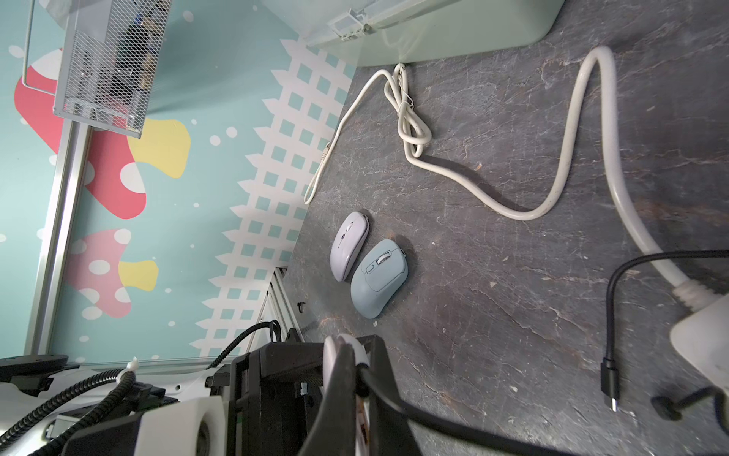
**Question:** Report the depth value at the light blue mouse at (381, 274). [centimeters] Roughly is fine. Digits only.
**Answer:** 31

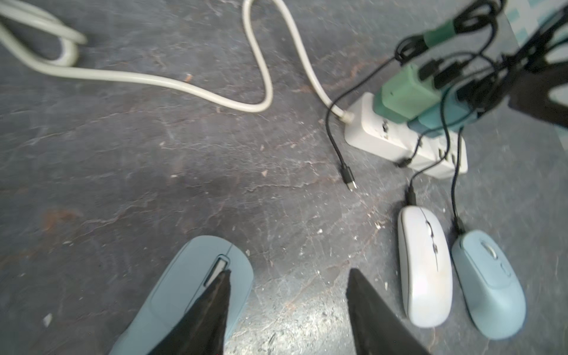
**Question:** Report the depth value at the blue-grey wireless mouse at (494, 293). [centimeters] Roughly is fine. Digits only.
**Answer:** 21

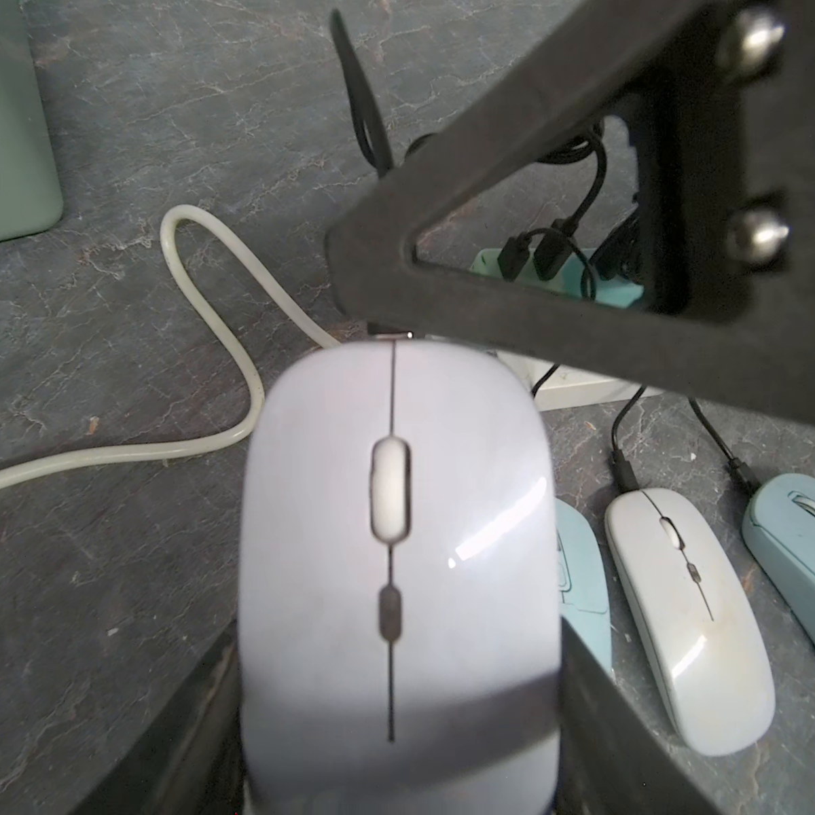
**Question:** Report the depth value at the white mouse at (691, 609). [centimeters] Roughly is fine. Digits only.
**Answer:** 21

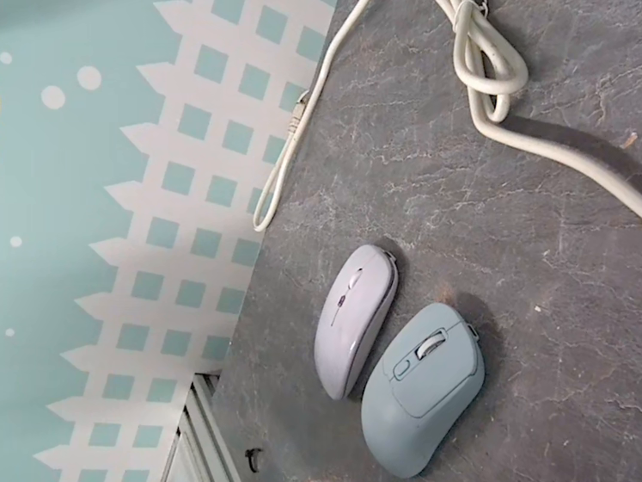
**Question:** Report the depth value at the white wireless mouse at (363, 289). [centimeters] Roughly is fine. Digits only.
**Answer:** 41

